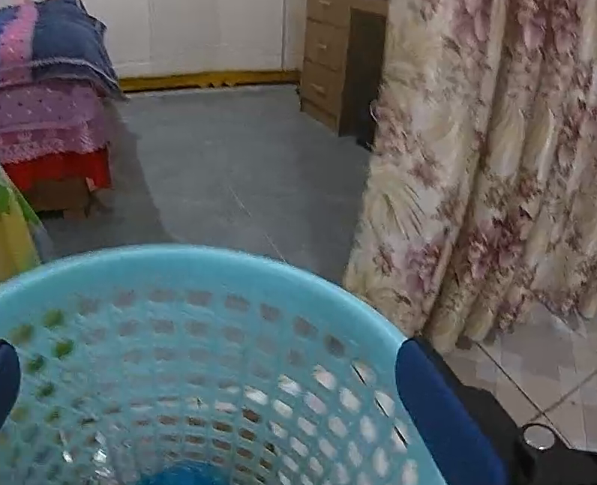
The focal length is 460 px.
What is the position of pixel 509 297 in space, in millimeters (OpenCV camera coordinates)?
(428, 114, 857)

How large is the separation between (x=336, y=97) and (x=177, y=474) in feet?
6.02

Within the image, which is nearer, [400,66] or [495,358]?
[400,66]

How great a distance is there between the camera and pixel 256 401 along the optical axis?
312 millimetres

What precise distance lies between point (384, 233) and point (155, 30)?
2082mm

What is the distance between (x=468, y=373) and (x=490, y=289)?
0.619 feet

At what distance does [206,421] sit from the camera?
33.0 centimetres

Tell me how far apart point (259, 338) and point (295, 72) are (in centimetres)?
266.3

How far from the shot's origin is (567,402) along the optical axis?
82.9 cm

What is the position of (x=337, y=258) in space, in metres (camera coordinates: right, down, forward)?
(0.104, 0.042, 1.217)

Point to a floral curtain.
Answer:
(541, 126)

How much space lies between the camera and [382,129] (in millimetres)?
646

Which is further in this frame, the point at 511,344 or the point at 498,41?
the point at 511,344

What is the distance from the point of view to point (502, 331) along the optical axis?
0.99 meters

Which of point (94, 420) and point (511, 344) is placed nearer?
point (94, 420)

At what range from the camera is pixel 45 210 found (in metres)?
1.12

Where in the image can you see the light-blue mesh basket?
(189, 268)

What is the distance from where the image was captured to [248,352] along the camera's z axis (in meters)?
0.30

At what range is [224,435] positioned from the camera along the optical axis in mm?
334
